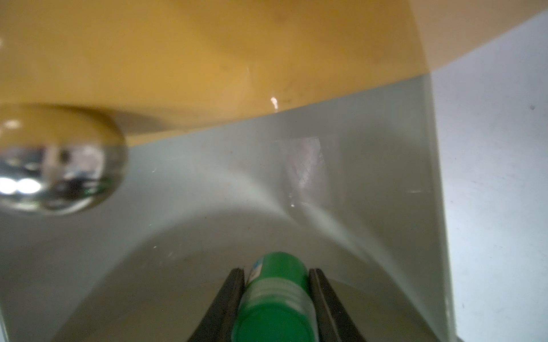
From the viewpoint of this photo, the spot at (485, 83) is 155 mm away.
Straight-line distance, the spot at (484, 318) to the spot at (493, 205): 97 mm.
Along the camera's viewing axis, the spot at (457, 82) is 157 mm out.
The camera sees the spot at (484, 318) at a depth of 172 mm.
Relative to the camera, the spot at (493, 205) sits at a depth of 163 mm.
